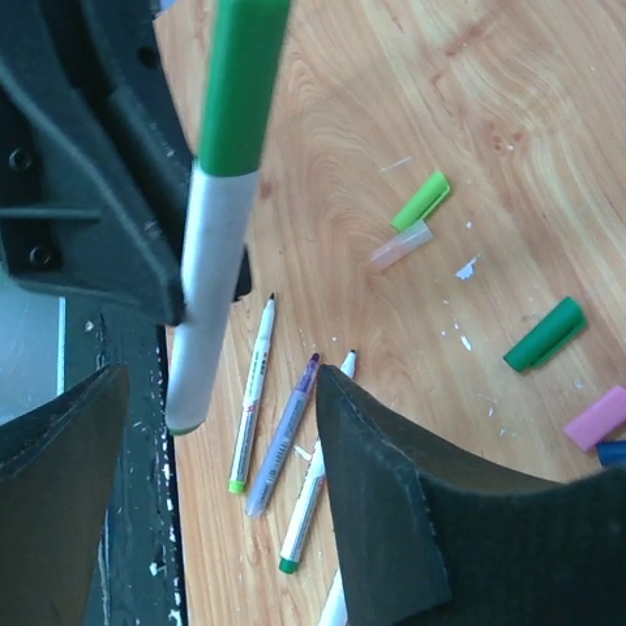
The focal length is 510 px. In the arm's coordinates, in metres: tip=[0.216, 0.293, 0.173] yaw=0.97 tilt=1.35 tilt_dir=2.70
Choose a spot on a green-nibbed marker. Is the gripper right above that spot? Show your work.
Green-nibbed marker: at (251, 26)
Spot straight below the gripper: (220, 376)
Error right in the image ≈ 0.058 m
Error up in the image ≈ 0.027 m
Image right, in the arm's axes = (cos(yaw), sin(yaw)) = (cos(0.97), sin(0.97)) = (0.565, 0.825)
Image up, in the arm's axes = (-sin(yaw), cos(yaw)) = (-0.825, 0.565)
Move = error right × image right + error up × image up = 0.058 × (0.565, 0.825) + 0.027 × (-0.825, 0.565) = (0.010, 0.063) m
New position = tip + move = (0.216, 0.293) + (0.010, 0.063) = (0.226, 0.356) m
Distance to move = √(0.010² + 0.063²) = 0.064 m
Lined up (within 0.02 m)? 0.064 ≥ 0.02, so no
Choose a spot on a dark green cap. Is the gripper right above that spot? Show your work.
Dark green cap: at (564, 322)
Spot straight below the gripper: (220, 376)
Error right in the image ≈ 0.089 m
Error up in the image ≈ 0.050 m
Image right, in the arm's axes = (cos(yaw), sin(yaw)) = (cos(0.97), sin(0.97)) = (0.565, 0.825)
Image up, in the arm's axes = (-sin(yaw), cos(yaw)) = (-0.825, 0.565)
Move = error right × image right + error up × image up = 0.089 × (0.565, 0.825) + 0.050 × (-0.825, 0.565) = (0.009, 0.102) m
New position = tip + move = (0.216, 0.293) + (0.009, 0.102) = (0.225, 0.395) m
Distance to move = √(0.009² + 0.102²) = 0.102 m
Lined up (within 0.02 m)? 0.102 ≥ 0.02, so no
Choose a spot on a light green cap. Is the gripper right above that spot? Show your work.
Light green cap: at (433, 192)
Spot straight below the gripper: (220, 376)
Error right in the image ≈ 0.043 m
Error up in the image ≈ 0.147 m
Image right, in the arm's axes = (cos(yaw), sin(yaw)) = (cos(0.97), sin(0.97)) = (0.565, 0.825)
Image up, in the arm's axes = (-sin(yaw), cos(yaw)) = (-0.825, 0.565)
Move = error right × image right + error up × image up = 0.043 × (0.565, 0.825) + 0.147 × (-0.825, 0.565) = (-0.097, 0.119) m
New position = tip + move = (0.216, 0.293) + (-0.097, 0.119) = (0.119, 0.412) m
Distance to move = √((-0.097)² + 0.119²) = 0.154 m
Lined up (within 0.02 m)? 0.154 ≥ 0.02, so no
